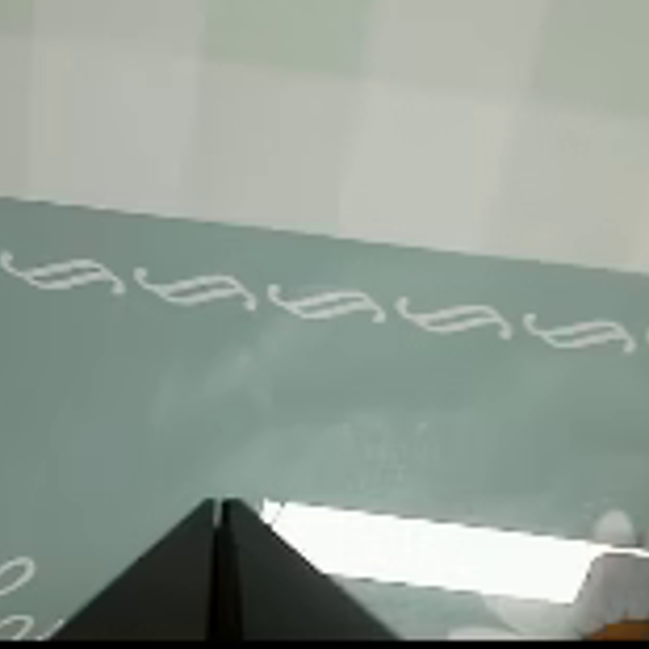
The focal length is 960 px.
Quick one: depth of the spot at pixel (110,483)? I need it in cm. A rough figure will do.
29 centimeters

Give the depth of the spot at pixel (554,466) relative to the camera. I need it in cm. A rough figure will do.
31 centimeters

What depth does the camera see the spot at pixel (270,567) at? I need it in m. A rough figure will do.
0.16 meters

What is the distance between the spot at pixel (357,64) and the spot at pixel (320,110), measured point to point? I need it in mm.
15 millimeters

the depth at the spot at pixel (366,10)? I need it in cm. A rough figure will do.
25 centimeters

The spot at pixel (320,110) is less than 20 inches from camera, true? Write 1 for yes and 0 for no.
1

